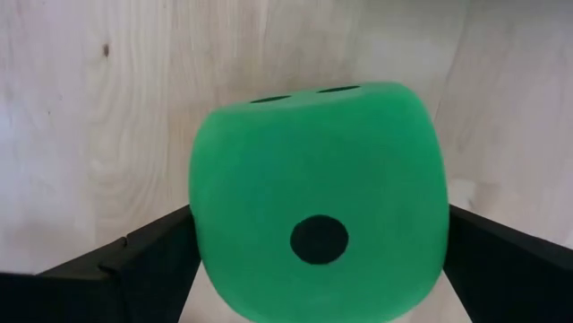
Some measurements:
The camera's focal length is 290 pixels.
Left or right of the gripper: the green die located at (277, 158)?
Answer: left
